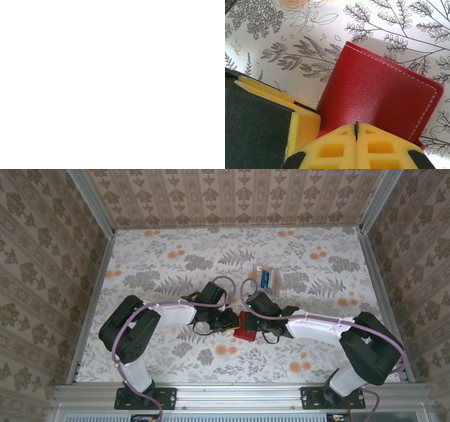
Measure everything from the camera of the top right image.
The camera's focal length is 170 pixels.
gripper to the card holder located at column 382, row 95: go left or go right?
Easy: right.
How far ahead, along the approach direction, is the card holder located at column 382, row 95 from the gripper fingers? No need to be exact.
That'd be 0.02 m.
